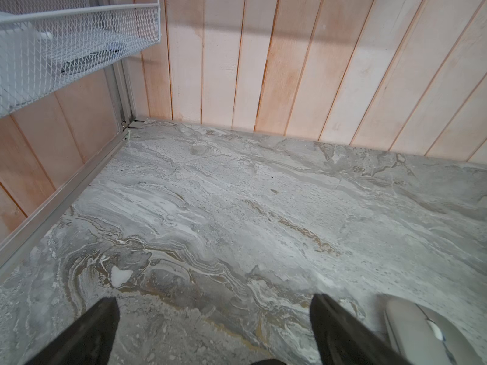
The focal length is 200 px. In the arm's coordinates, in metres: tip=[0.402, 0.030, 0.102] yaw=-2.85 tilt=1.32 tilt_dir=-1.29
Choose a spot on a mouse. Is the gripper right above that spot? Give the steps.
Mouse: at (427, 338)
Where the gripper would land: (208, 353)
Gap right in the picture ≈ 0.180 m
Gap up in the picture ≈ 0.011 m
Picture right, in the arm's axes = (cos(yaw), sin(yaw)) = (cos(-2.85), sin(-2.85)) = (-0.958, -0.287)
Picture up, in the arm's axes = (-sin(yaw), cos(yaw)) = (0.287, -0.958)
Move = gap right × picture right + gap up × picture up = 0.180 × (-0.958, -0.287) + 0.011 × (0.287, -0.958) = (-0.169, -0.062) m
Goal = tip + move = (0.402, 0.030) + (-0.169, -0.062) = (0.233, -0.032) m
Length of the move = √((-0.169)² + (-0.062)²) = 0.180 m
Lined up (within 0.02 m)? 0.180 ≥ 0.02, so no
